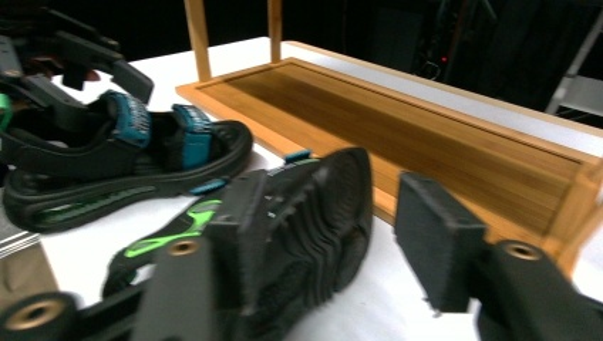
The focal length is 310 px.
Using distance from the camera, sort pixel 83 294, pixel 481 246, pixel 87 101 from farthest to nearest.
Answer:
pixel 87 101, pixel 83 294, pixel 481 246

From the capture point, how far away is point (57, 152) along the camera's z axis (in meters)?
0.207

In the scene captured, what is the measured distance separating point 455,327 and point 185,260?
176 millimetres

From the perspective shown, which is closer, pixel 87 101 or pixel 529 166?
pixel 529 166

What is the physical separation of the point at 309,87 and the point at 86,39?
0.900 feet

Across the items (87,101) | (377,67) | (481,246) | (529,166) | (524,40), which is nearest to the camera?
(481,246)

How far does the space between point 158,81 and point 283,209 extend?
43.4 centimetres

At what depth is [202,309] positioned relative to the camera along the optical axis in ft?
0.166

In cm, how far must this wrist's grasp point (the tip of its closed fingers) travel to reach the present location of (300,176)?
4.4

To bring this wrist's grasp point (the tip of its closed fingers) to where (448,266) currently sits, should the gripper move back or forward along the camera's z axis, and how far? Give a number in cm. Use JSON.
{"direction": "back", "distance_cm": 4.1}

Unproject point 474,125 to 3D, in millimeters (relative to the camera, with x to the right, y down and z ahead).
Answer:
(206, -53, 366)

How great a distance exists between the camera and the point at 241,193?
0.084 metres

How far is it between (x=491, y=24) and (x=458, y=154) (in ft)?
6.607

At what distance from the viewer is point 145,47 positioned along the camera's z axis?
3.407ft

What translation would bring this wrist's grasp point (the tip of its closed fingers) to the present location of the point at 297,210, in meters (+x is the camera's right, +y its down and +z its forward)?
(-0.010, 0.012, 0.030)

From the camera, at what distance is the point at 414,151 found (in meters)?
0.320

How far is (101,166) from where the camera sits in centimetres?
22.2

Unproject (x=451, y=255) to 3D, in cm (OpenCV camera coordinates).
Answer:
(3.4, 1.9, 7.0)

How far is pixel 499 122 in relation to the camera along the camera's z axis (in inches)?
15.39

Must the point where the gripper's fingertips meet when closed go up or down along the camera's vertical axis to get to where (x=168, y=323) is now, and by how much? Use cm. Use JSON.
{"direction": "down", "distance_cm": 1.7}

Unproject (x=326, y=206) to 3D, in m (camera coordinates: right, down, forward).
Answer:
(0.012, 0.018, 0.153)

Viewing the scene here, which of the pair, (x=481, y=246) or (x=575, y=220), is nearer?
(x=481, y=246)

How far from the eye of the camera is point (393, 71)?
58.6 cm

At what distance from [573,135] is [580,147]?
2.9cm

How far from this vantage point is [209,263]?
0.062 meters

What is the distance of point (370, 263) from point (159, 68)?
0.495 meters
